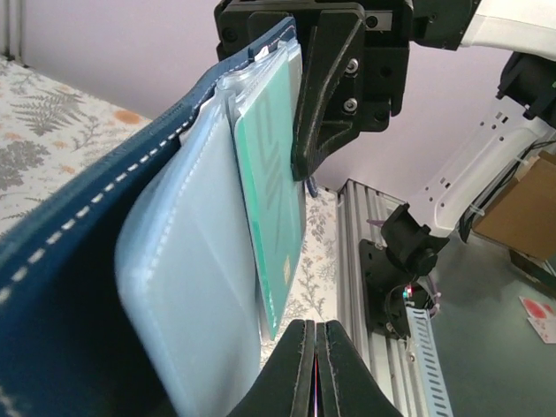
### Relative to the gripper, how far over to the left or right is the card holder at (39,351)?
3.1 cm left

